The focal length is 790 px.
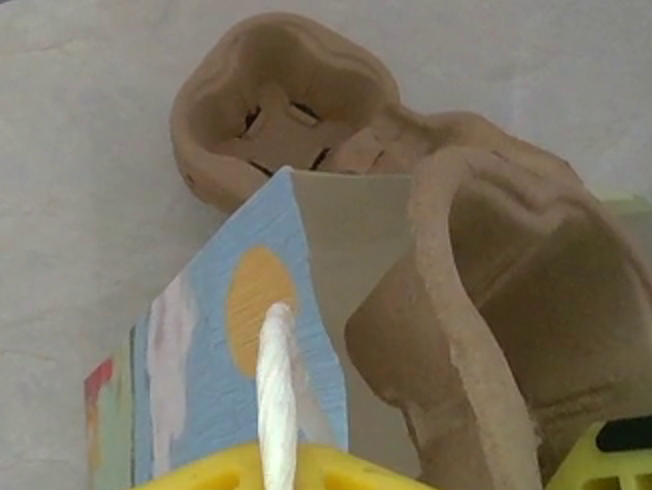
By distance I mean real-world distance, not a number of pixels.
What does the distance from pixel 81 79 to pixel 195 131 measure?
0.425 ft

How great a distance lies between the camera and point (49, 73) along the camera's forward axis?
1.566 feet

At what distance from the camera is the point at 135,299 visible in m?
0.44

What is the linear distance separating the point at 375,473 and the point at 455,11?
476 mm

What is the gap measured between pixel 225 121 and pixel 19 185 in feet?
0.45

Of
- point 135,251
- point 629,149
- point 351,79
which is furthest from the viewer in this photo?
point 629,149

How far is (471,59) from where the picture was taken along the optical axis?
507 millimetres

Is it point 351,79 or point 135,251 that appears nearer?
point 351,79

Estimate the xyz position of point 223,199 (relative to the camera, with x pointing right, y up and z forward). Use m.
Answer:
(-0.052, 0.024, 0.394)

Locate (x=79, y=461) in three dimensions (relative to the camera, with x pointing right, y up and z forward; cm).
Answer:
(-13.0, -11.3, 41.4)

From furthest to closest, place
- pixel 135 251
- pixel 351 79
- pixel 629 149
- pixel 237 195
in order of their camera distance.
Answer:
1. pixel 629 149
2. pixel 135 251
3. pixel 351 79
4. pixel 237 195

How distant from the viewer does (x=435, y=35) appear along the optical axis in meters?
0.51

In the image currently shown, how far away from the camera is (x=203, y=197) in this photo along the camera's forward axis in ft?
1.35

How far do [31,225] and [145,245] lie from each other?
0.07 m

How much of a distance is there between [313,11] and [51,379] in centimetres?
27.9

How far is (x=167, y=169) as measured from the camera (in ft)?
1.53

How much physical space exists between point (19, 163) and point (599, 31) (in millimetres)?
382

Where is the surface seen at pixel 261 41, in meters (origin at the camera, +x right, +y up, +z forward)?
(-0.035, 0.109, 0.412)

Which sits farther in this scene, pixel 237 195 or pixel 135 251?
pixel 135 251

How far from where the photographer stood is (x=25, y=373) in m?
0.42

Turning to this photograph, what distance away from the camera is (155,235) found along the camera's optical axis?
453 mm

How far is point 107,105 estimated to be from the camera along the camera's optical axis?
0.47m
